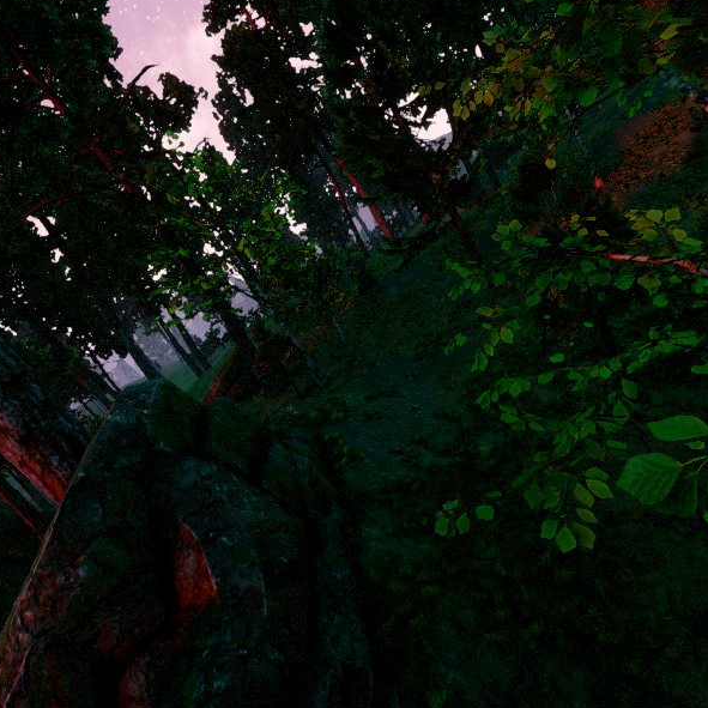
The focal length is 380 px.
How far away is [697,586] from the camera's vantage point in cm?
480

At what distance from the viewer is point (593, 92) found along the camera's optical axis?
3.73 meters

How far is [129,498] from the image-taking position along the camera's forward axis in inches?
240

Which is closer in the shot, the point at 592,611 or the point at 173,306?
the point at 592,611

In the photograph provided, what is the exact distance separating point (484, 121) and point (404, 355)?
12.3m

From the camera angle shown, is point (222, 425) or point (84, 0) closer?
point (222, 425)

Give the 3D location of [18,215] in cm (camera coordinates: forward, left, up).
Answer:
(3609, 3090, 1285)

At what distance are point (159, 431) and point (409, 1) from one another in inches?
1181

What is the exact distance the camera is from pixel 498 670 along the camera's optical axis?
16.3ft

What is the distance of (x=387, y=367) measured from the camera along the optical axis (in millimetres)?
17430

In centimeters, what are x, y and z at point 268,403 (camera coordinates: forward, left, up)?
(2166, 472, -273)

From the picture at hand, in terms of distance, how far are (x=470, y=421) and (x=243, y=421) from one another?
24.8 feet

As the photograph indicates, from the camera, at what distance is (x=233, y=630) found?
15.5 feet

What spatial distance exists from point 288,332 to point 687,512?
18490 mm

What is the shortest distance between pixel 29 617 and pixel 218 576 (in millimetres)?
2344

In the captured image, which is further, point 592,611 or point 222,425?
point 222,425

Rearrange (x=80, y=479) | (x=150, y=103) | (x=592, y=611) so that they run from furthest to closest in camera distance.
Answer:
(x=150, y=103)
(x=80, y=479)
(x=592, y=611)

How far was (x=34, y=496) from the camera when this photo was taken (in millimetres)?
58628

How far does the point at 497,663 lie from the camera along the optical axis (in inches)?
197

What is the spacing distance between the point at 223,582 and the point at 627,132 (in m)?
32.3

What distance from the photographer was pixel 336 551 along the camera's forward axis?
6563 mm

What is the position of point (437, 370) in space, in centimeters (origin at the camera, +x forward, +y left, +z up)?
(1728, -382, -75)

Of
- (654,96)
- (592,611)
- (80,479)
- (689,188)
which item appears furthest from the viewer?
(654,96)
